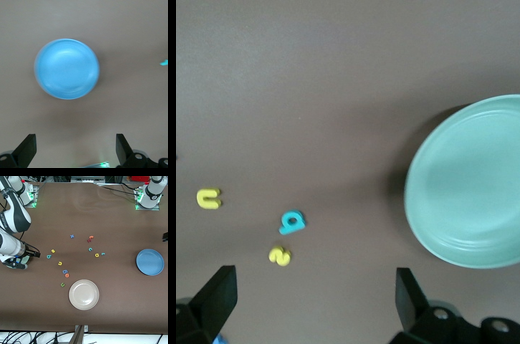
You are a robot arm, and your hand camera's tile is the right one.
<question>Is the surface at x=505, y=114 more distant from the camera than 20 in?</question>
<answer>nope</answer>
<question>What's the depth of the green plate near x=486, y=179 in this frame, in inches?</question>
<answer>12.6</answer>
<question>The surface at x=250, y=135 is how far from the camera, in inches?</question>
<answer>11.8</answer>
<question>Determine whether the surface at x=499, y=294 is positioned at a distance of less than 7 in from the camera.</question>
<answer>nope</answer>
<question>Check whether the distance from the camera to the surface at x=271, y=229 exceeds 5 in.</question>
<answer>yep</answer>
